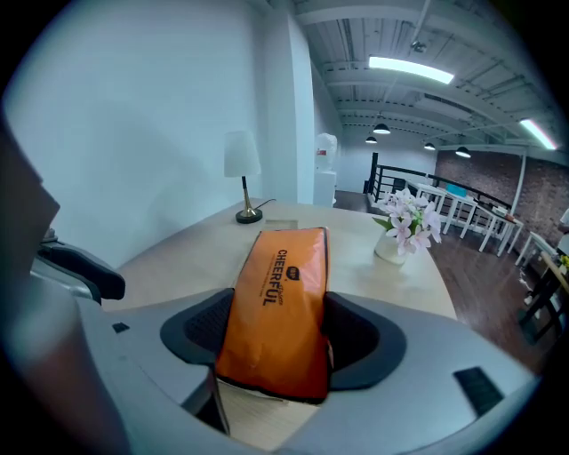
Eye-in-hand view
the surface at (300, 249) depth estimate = 0.123 m
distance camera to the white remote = not in view
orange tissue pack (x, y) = (279, 292)
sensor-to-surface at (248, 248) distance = 0.428 m
